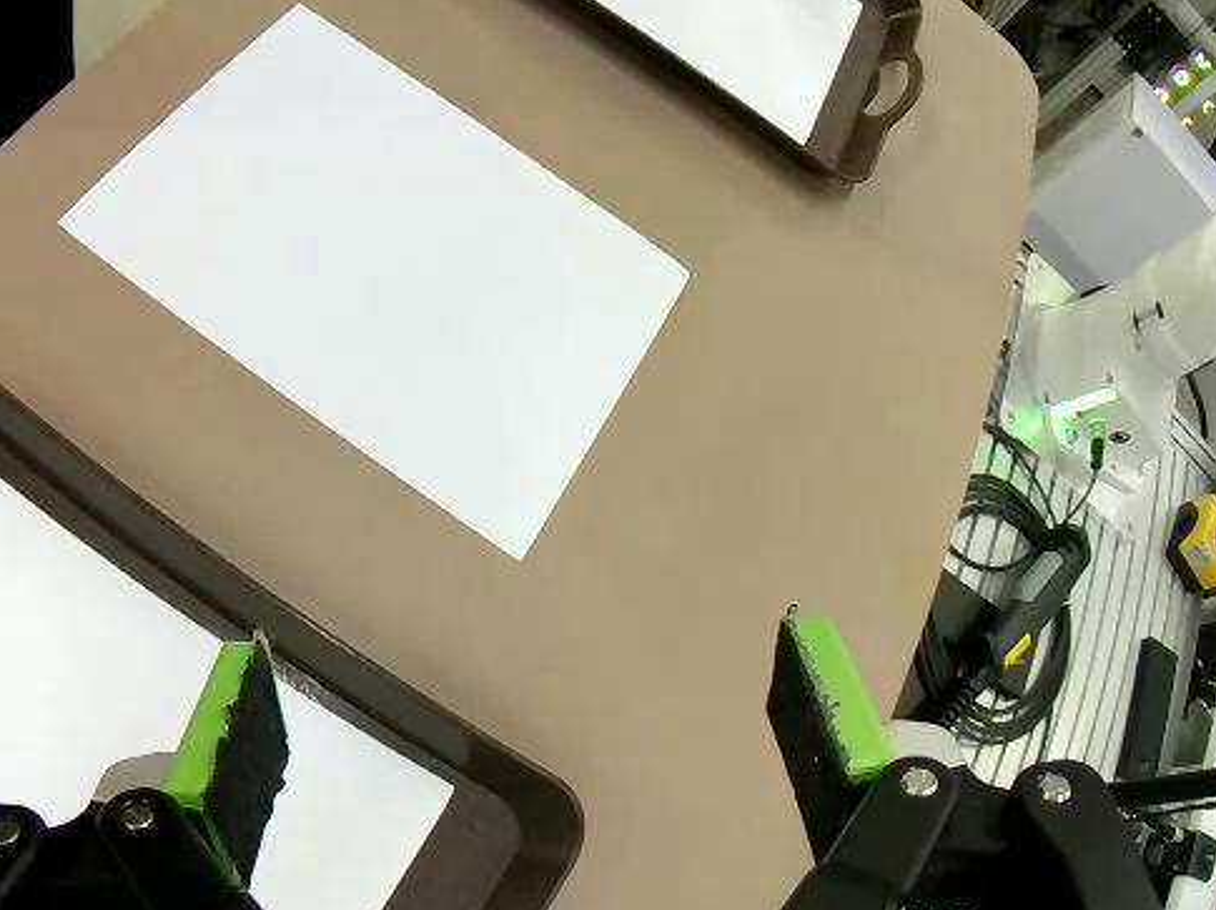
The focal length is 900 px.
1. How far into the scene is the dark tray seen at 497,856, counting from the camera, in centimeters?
38.1 centimeters
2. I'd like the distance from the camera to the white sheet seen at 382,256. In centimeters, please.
48.5 centimeters
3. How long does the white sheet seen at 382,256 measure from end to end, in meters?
0.296 meters
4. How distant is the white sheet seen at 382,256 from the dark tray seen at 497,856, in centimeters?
31.2 centimeters
